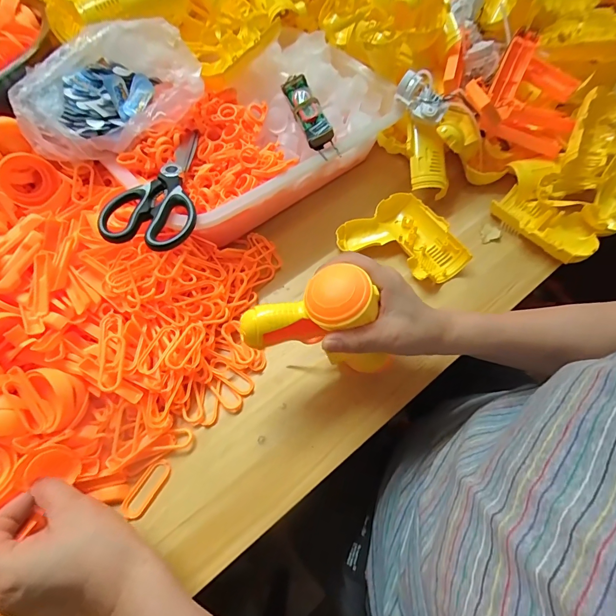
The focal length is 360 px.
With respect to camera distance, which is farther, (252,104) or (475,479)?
(252,104)

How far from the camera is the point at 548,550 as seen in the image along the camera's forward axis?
181 millimetres

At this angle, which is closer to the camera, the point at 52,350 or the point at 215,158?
the point at 52,350

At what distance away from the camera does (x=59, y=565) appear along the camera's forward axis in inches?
9.34

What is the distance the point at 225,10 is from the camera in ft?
1.747

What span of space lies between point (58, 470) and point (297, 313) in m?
0.244

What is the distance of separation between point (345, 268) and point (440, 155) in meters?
0.278

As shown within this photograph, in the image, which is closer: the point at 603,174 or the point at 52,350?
the point at 52,350

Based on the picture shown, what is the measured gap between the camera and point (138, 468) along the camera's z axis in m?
0.342

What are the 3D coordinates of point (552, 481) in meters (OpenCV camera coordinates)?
(0.145, 0.103, 0.213)

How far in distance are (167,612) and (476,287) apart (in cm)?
43.6

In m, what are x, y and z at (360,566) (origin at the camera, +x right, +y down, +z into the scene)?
(0.057, 0.281, 0.389)

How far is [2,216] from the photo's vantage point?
38.1 cm

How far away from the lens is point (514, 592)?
183 mm

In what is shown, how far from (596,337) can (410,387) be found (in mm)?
173

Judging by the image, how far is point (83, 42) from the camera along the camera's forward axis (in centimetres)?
37.5

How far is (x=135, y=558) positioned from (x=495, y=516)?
24.4 centimetres

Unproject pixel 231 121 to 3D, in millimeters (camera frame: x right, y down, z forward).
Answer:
(-94, -230, 440)

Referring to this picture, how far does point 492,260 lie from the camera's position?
1.519 ft

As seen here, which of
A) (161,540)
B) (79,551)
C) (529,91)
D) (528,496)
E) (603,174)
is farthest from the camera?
(529,91)

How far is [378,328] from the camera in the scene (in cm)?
29.0

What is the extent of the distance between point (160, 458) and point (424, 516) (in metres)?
0.247

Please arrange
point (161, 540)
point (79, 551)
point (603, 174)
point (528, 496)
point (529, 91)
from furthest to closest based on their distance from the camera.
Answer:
point (529, 91)
point (603, 174)
point (161, 540)
point (79, 551)
point (528, 496)
